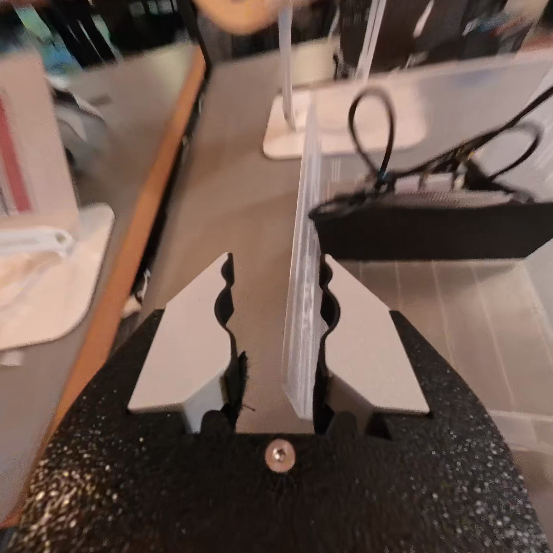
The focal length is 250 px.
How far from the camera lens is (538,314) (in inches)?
8.36

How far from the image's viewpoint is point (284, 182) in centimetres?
35.2

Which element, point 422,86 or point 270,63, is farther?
point 270,63

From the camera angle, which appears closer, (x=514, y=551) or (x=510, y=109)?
(x=514, y=551)

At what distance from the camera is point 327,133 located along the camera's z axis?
37.5 centimetres

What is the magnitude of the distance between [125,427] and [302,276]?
14.6 cm

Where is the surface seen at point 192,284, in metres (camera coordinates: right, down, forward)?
(-0.035, 0.004, 0.106)

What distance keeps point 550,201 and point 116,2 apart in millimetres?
2141

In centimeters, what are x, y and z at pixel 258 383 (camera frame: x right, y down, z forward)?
(-1.6, 9.9, 22.9)

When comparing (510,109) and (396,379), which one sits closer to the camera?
(396,379)

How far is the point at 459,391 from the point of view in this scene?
0.213 ft

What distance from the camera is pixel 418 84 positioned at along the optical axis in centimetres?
25.4

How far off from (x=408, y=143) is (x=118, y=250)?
1.255 ft

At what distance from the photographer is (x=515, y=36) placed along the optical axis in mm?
340

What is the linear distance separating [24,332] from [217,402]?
0.919 ft

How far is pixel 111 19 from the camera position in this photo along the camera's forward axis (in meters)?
1.659

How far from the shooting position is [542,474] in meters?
0.165

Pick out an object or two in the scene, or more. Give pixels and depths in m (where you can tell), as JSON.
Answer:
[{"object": "long black hub", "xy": [431, 237], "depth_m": 0.218}, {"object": "clear upright panel", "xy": [305, 305]}]
